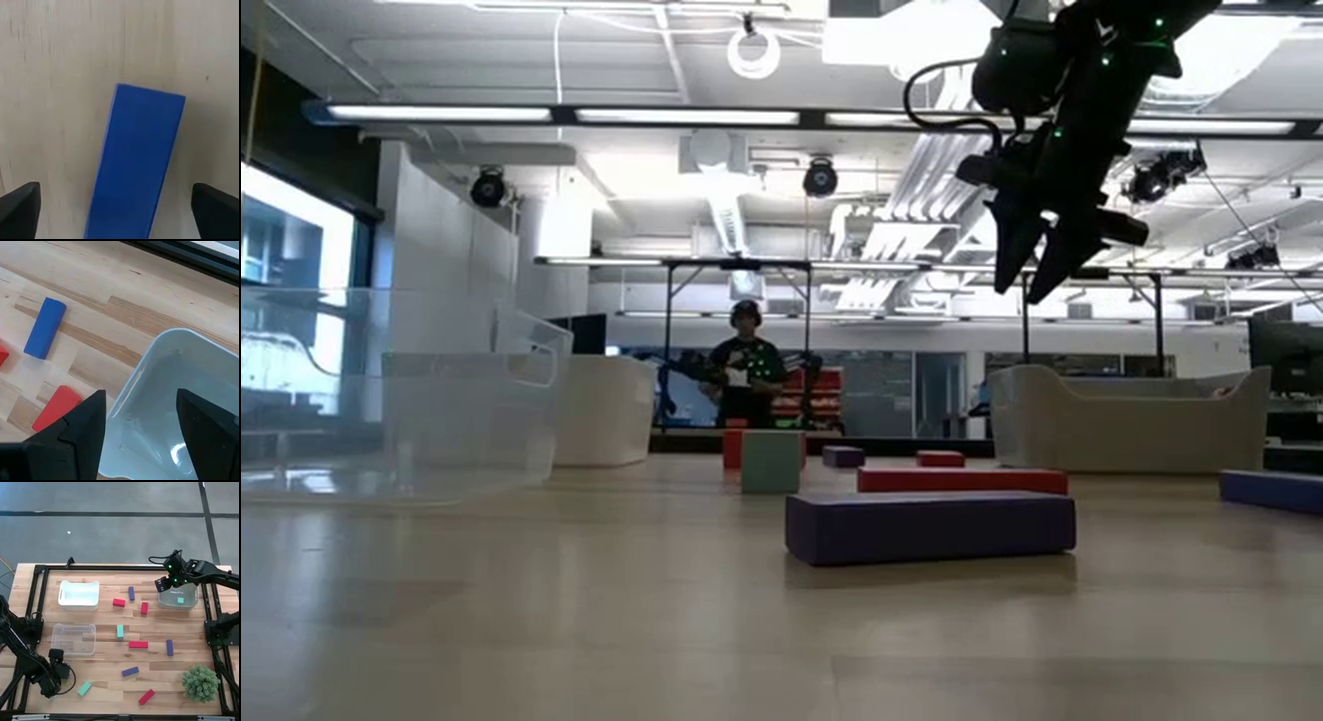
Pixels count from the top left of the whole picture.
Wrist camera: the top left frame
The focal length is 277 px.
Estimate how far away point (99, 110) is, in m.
0.11
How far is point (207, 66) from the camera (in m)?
0.11
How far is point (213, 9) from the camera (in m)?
0.10
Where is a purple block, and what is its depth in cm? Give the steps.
Location: (132, 182)
Opposite edges: (97, 177), (160, 191)
Apparent size = √((160 - 97)² + (191 - 177)²) = 65 px
Real size ≈ 2.3 cm
Distance = focal length · real size / apparent size = 277 · 2.3 / 65 = 9.8 cm
